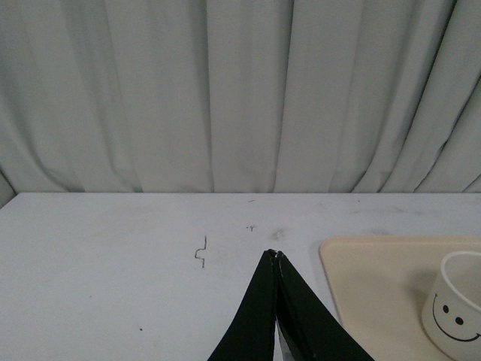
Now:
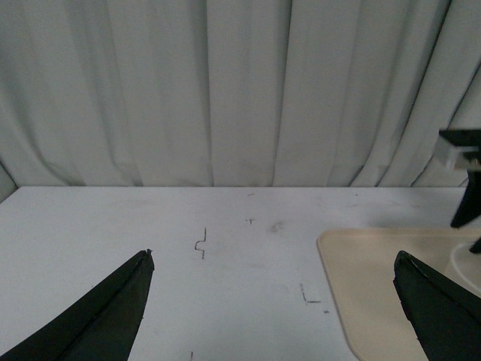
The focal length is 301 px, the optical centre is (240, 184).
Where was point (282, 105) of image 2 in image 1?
[283, 111]
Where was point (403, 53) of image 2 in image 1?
[406, 58]
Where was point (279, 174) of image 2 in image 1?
[280, 180]
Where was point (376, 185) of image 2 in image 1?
[378, 191]
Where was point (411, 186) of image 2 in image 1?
[414, 191]
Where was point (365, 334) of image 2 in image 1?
[369, 346]
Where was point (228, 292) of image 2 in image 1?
[229, 303]
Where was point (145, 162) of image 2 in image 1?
[145, 168]
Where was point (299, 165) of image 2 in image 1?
[301, 170]
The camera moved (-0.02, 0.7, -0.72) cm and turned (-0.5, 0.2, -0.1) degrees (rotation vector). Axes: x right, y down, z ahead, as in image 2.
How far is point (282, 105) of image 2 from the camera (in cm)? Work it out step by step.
In image 1: (283, 111)
Lens distortion: small
With the camera's turn undone = (283, 111) rotated by (0.5, -0.2, 0.1) degrees = (282, 108)
Parallax in y = 108 − 105 = 3 px, too small to triangulate
Depth by eye ≈ 49.8 cm
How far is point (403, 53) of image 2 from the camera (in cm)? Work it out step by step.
In image 1: (406, 58)
Lens distortion: small
With the camera's turn undone = (406, 58) rotated by (0.5, -0.2, 0.1) degrees = (405, 55)
Parallax in x = 405 − 403 = 2 px, too small to triangulate
Depth by eye ≈ 45.7 cm
